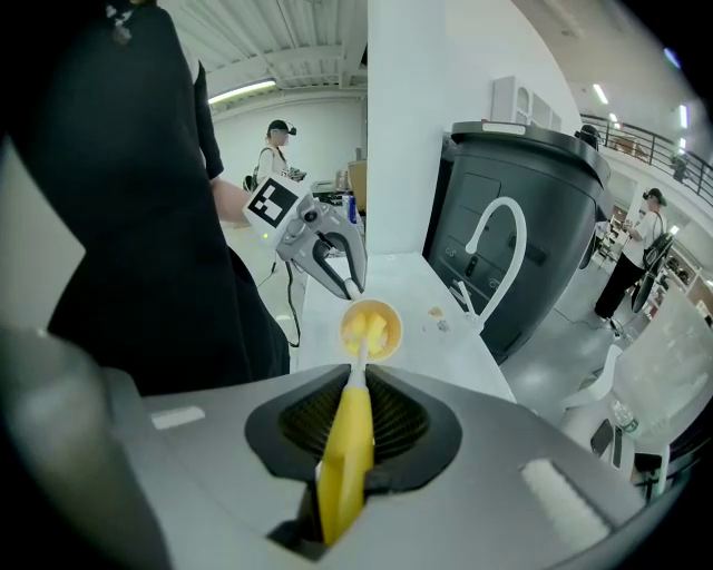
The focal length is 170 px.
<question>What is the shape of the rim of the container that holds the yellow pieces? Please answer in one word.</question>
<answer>Round</answer>
<question>What distance is the point at (399, 215) from the camera at in inches?</question>
<answer>25.6</answer>
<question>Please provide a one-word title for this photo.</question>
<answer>Robotics</answer>
<question>hey which is further back, the point at (486, 357) or the cup at (371, 328)</question>
<answer>point at (486, 357)</answer>
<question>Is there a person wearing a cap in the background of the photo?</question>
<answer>Yes, a person wearing a dark cap is visible in the background.</answer>
